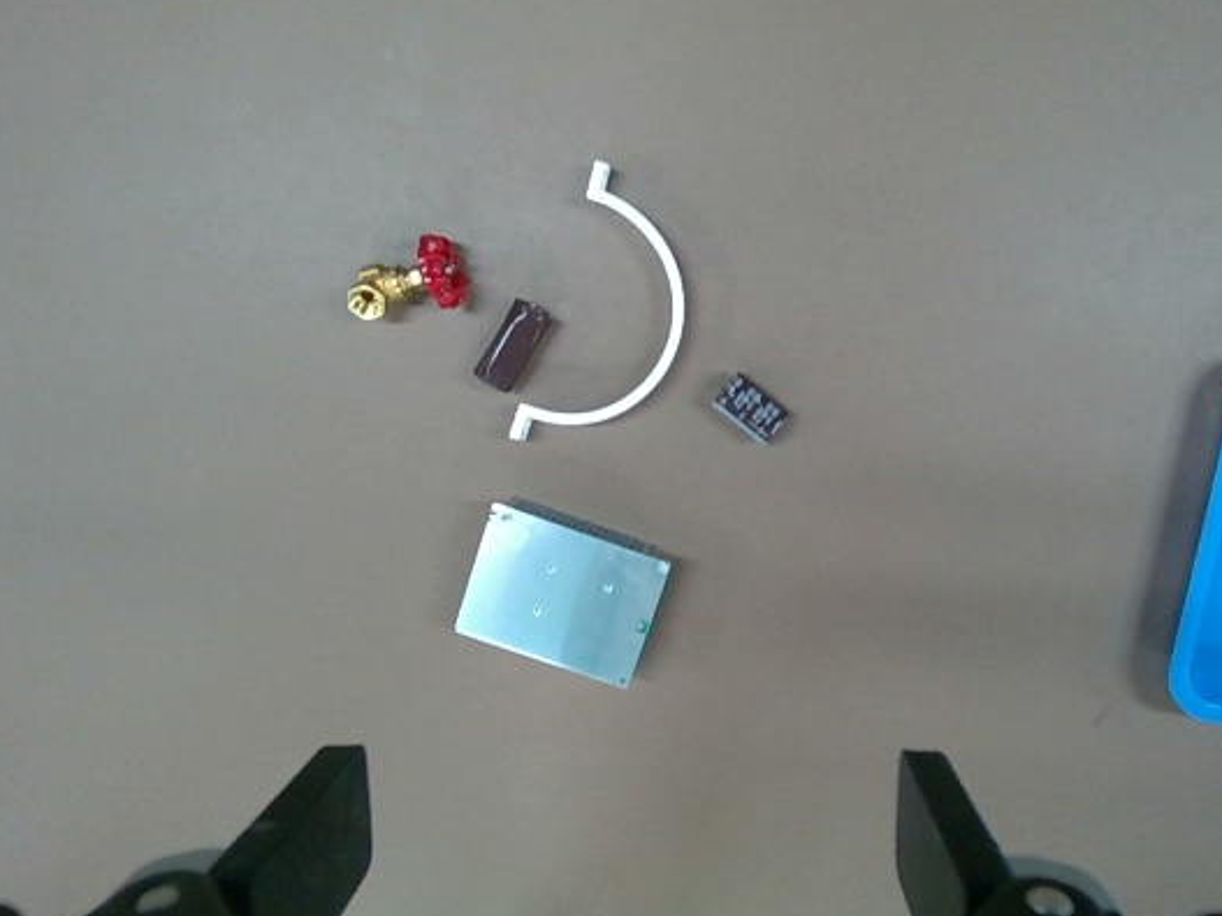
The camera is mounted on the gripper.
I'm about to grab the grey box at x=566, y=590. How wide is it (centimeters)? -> Best guess: 12.9 centimeters.
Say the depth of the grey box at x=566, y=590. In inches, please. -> It's about 24.7 inches away.
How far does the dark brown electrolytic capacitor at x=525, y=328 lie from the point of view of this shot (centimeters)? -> Approximately 61.2 centimeters.
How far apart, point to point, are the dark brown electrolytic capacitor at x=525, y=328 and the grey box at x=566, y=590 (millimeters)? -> My estimate is 183 millimeters.
